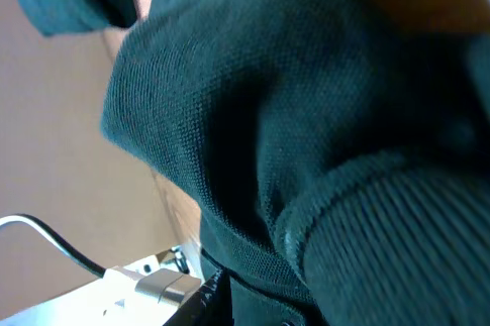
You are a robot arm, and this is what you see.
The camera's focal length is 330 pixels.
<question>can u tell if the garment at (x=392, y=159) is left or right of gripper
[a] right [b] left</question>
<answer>[a]</answer>
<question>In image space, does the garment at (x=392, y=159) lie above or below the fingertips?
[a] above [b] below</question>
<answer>[a]</answer>
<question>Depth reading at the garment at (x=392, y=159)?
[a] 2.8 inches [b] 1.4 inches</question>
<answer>[a]</answer>
